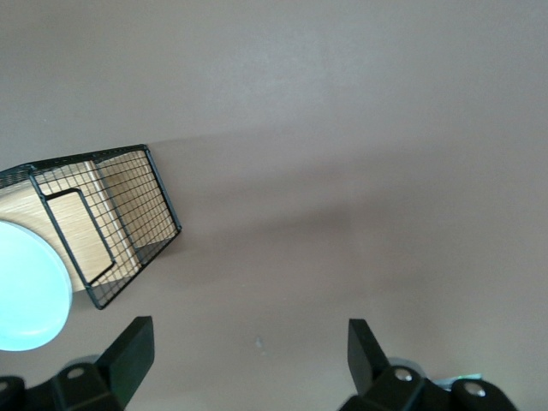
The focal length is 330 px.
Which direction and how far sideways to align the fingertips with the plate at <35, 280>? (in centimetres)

29.8 centimetres to the left

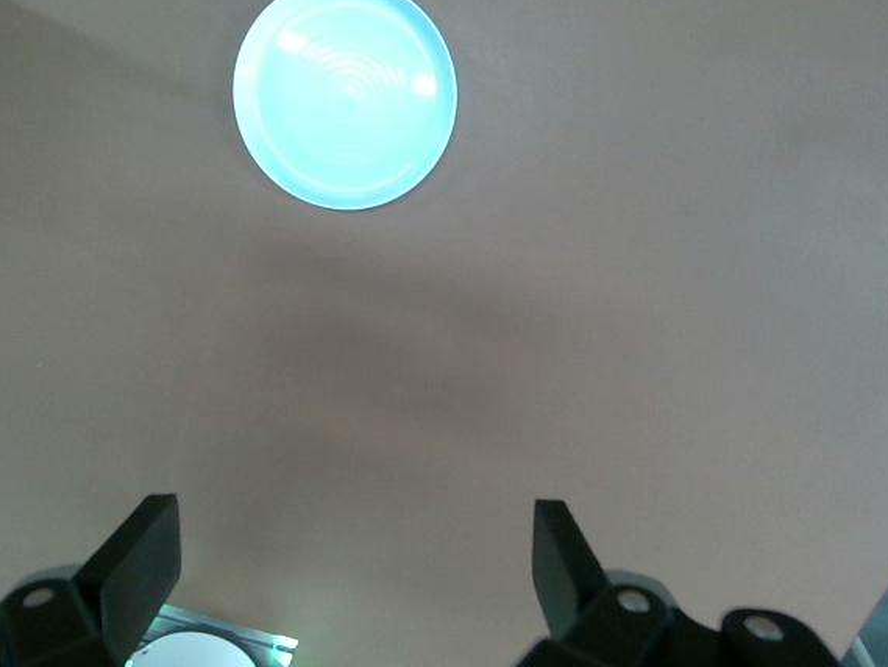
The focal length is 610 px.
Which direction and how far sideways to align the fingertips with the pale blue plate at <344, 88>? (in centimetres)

3.5 centimetres to the left

